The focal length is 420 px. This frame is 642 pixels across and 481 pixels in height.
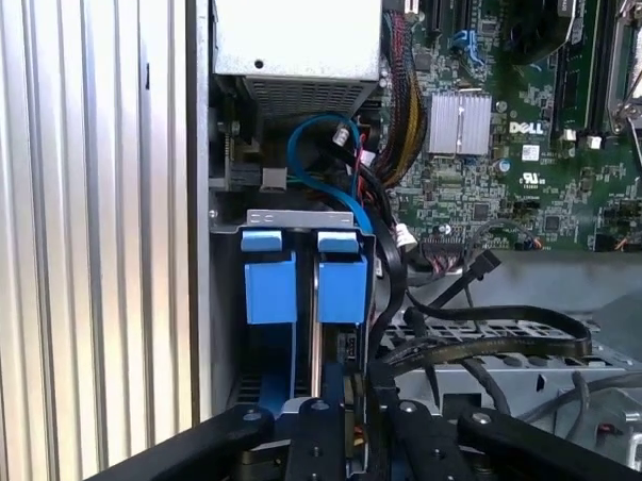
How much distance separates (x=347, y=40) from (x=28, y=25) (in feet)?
0.894

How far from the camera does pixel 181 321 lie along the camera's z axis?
1.088 feet

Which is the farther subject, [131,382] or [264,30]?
[131,382]

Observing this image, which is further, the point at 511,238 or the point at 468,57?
the point at 511,238

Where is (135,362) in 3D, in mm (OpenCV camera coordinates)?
(-148, 98, 333)

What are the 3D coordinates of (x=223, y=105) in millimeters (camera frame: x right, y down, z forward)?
(-42, -58, 181)

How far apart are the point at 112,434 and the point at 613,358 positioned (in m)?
0.377

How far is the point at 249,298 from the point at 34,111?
9.91 inches

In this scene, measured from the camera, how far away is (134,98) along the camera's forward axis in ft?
1.023

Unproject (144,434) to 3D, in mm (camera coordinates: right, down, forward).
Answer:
(-146, 160, 340)

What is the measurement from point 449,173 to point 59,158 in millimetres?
291

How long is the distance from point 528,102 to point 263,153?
20.8 cm

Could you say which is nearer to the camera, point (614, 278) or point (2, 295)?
point (2, 295)

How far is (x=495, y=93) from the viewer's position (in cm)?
30.8

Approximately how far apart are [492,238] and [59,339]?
1.137 feet

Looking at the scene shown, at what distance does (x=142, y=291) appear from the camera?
0.327 meters

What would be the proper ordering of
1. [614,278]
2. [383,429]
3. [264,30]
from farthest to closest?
[614,278], [264,30], [383,429]

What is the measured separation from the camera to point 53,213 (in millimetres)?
314

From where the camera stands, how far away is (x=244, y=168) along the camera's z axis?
0.188 m

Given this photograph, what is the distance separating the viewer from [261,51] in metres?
0.156

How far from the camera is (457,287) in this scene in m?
0.308

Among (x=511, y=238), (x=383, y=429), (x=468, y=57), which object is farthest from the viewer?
(x=511, y=238)

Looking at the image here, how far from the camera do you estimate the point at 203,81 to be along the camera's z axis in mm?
152
